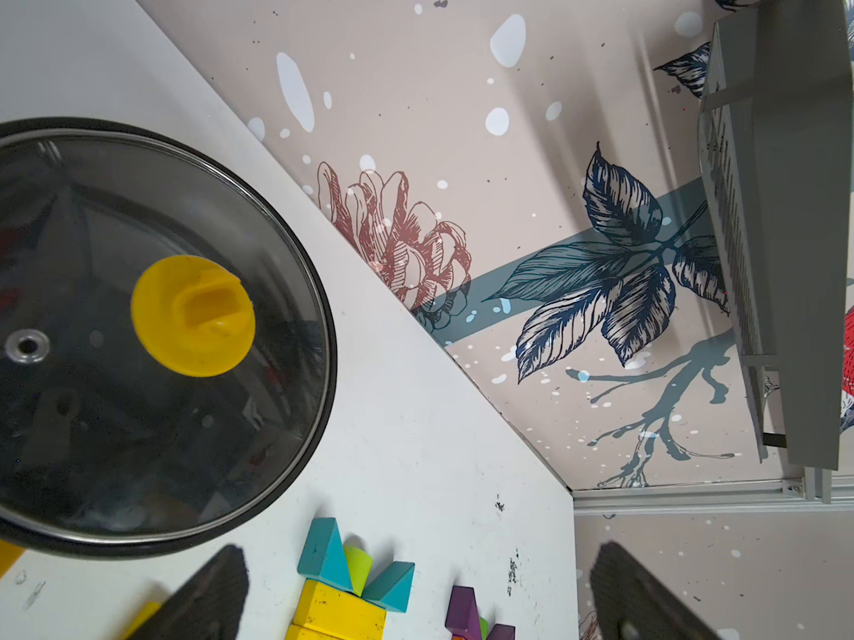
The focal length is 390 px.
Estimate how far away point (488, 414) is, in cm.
65.5
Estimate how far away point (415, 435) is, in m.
0.483
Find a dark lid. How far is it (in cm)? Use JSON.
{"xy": [83, 449], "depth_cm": 13.2}
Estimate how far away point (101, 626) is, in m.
0.217
